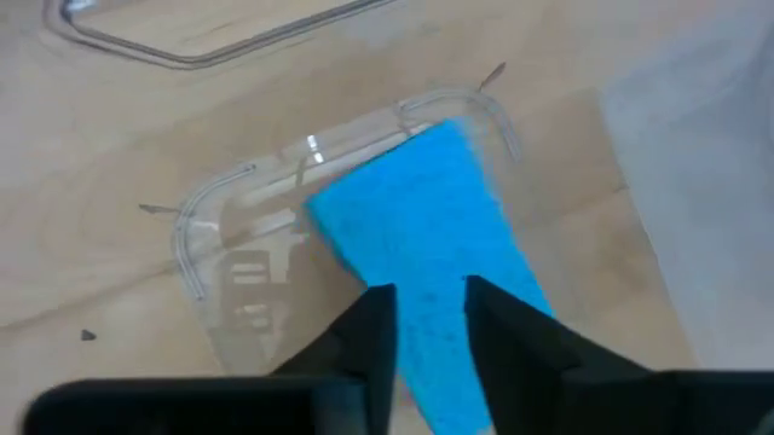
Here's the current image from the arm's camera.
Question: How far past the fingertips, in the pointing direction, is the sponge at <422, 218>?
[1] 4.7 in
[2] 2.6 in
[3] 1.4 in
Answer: 3

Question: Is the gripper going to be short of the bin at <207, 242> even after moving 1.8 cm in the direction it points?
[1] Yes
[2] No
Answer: 1

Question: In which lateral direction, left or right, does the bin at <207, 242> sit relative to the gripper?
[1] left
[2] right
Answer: 1

